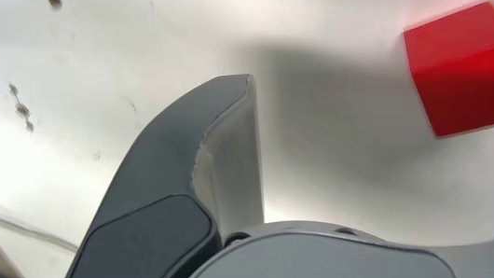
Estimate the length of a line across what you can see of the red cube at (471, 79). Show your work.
Real size: about 5.3 cm
Endpoints: (454, 13), (483, 127)
Size in the image = sqrt((483 - 454)^2 + (127 - 13)^2) = 118 px
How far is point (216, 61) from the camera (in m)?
0.22
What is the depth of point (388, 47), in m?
0.19
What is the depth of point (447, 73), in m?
0.15
